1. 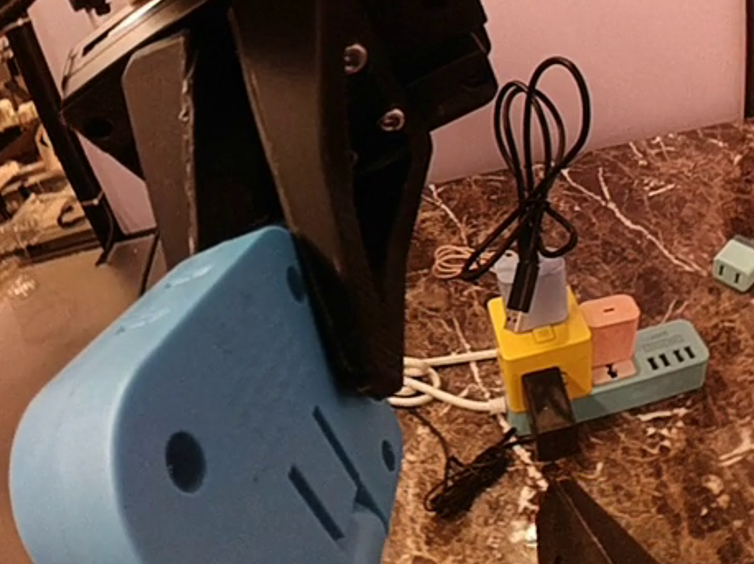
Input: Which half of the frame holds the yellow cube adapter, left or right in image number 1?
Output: right
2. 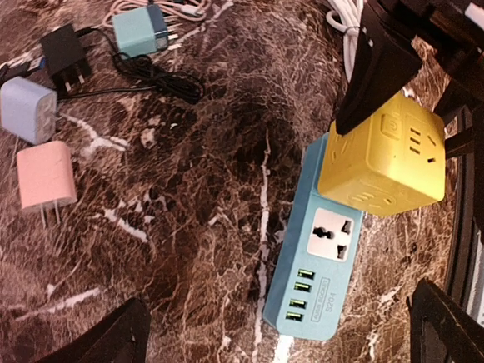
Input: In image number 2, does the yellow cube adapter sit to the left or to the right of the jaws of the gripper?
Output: right
